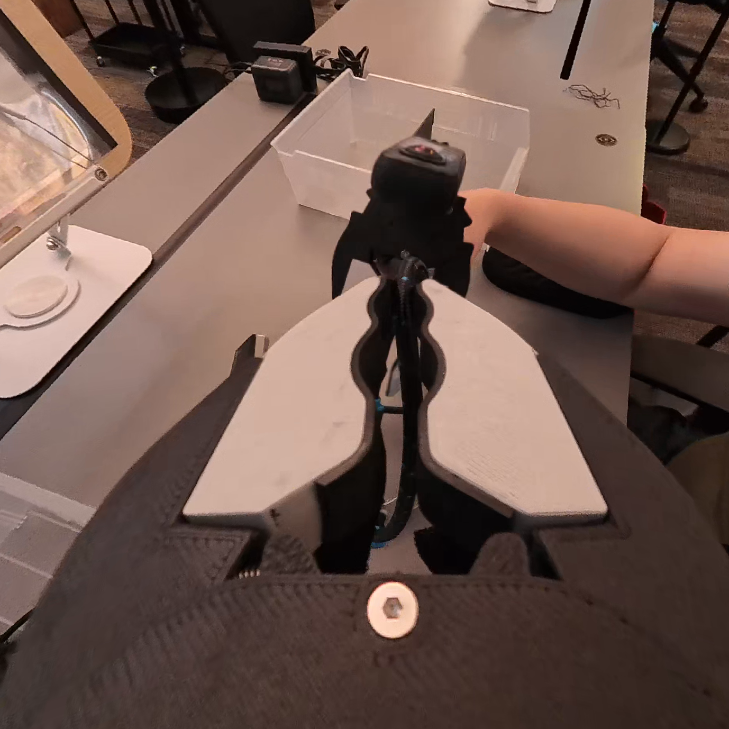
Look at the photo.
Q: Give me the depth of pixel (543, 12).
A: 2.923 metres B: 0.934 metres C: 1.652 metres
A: B
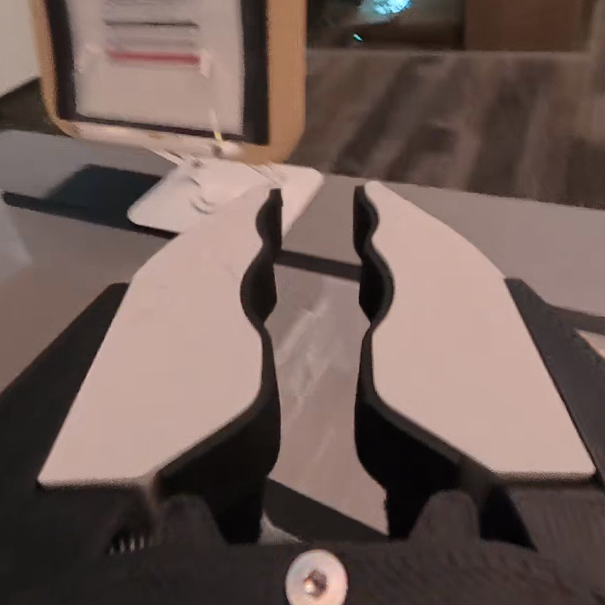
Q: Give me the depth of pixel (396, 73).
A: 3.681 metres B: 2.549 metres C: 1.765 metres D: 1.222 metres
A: B
